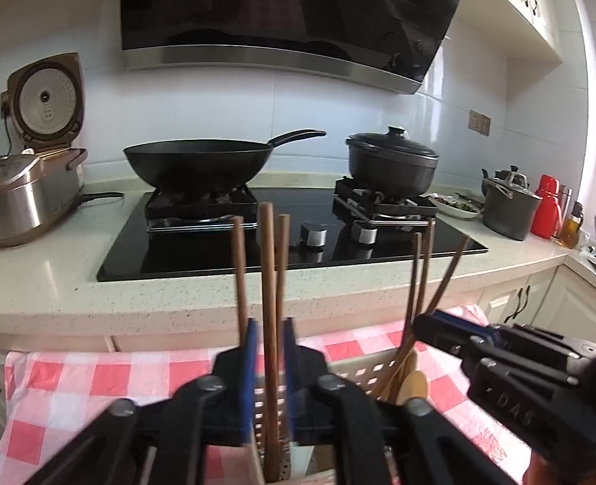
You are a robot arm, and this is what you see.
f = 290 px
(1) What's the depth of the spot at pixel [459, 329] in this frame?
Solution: approximately 0.139 m
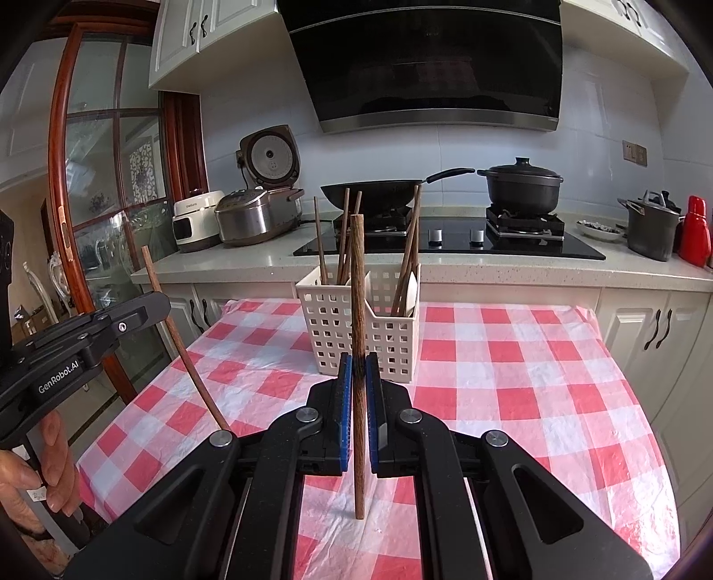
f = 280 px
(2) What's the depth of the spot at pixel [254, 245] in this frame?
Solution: approximately 0.873 m
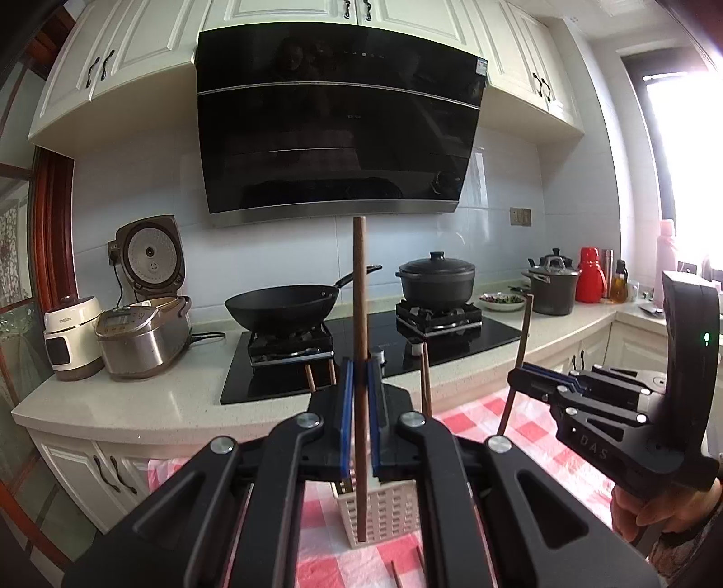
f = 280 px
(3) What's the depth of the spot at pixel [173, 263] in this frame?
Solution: approximately 0.765 m
